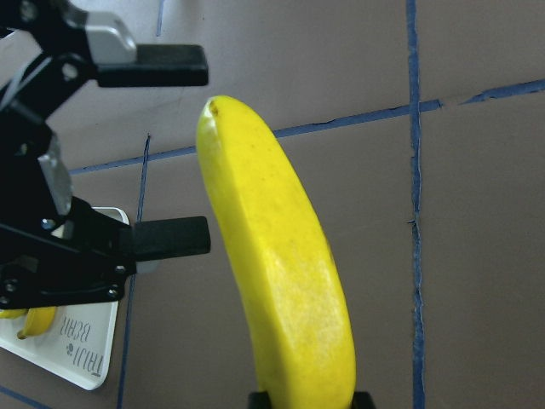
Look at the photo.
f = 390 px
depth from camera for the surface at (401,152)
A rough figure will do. 0.38 m.
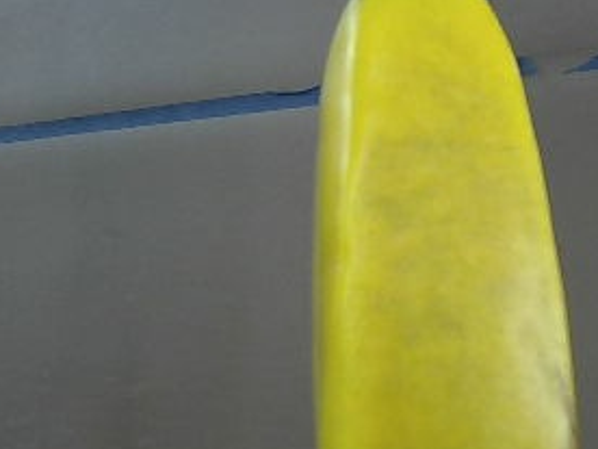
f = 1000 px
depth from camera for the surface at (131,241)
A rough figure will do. 0.54 m.
